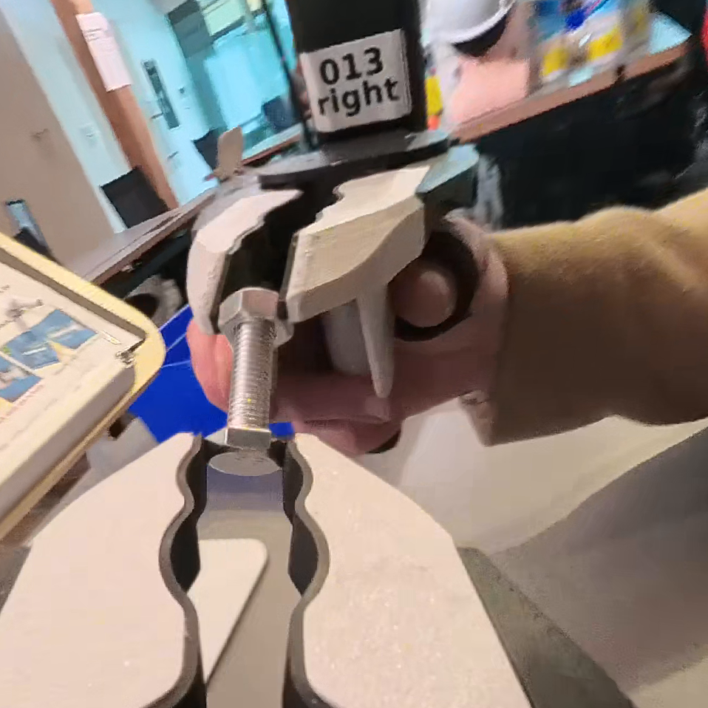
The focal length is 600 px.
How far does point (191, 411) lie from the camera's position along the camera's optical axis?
23.87 inches

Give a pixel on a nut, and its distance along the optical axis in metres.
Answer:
(249, 436), 0.128 metres

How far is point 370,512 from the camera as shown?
0.327 ft

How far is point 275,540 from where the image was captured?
17.25 inches

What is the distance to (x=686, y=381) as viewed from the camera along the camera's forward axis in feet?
1.107

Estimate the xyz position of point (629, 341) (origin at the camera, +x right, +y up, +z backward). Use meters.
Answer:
(0.128, -0.001, -0.325)

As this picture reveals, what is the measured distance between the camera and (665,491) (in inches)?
14.74

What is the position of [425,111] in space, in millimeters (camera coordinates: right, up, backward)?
(24, 90, -276)

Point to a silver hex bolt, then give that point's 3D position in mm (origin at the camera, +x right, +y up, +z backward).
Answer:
(251, 372), at (-24, -6, -138)

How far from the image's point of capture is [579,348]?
12.61 inches

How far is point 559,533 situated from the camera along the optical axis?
0.366 meters

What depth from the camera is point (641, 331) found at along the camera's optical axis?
0.326 meters
